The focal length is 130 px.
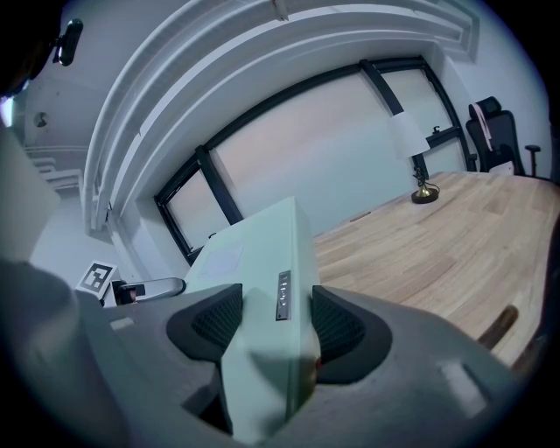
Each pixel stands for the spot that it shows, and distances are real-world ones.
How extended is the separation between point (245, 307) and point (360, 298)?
3.40 inches

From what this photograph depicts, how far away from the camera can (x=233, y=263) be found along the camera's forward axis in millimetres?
134

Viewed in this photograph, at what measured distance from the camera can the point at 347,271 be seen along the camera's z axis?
35.3 centimetres

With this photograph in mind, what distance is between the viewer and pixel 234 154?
3.413 ft

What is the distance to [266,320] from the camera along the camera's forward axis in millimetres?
81

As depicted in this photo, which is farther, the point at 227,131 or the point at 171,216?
the point at 171,216

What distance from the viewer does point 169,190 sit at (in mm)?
1195

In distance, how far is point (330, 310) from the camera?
0.218 ft

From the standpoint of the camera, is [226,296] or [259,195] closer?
[226,296]

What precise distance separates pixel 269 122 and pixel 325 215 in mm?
876

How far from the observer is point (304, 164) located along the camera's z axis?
95.7 cm

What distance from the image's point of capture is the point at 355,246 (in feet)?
1.439

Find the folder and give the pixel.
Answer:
(262,254)

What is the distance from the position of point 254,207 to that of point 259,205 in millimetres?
56

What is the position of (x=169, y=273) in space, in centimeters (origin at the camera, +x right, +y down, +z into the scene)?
(-122.7, 57.2, 118.0)

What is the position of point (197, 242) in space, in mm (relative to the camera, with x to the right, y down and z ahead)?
(-951, 238, 1395)

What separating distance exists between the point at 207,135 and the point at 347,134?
1118 mm
